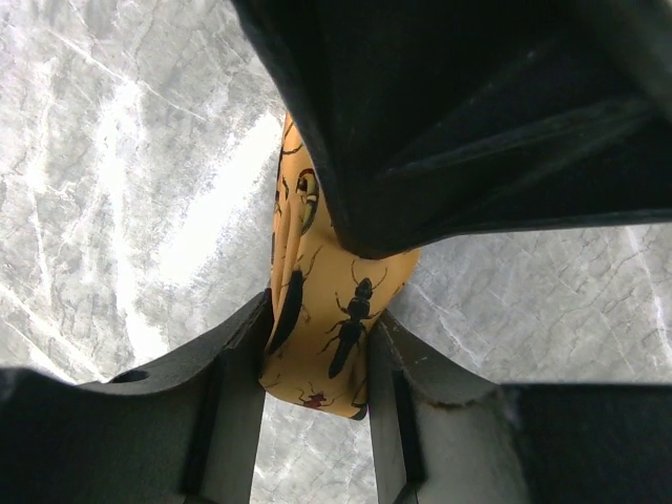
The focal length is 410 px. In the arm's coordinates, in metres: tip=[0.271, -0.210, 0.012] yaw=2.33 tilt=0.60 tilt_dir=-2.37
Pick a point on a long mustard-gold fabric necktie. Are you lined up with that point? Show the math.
Long mustard-gold fabric necktie: pixel (330, 293)
Where the gripper would land if it went straight down: (318, 303)
Offset right in the picture ≈ 0.005 m
Offset up in the picture ≈ 0.017 m
Picture right, in the arm's axes = (cos(yaw), sin(yaw)) = (cos(2.33), sin(2.33)) = (-0.688, 0.725)
Picture up, in the arm's axes = (-sin(yaw), cos(yaw)) = (-0.725, -0.688)
Move = offset right × picture right + offset up × picture up = 0.005 × (-0.688, 0.725) + 0.017 × (-0.725, -0.688) = (-0.016, -0.008) m
Goal = tip + move = (0.271, -0.210) + (-0.016, -0.008) = (0.255, -0.218) m
Length of the move = √((-0.016)² + (-0.008)²) = 0.018 m
Lined up (within 0.02 m)? 0.018 < 0.02, so yes
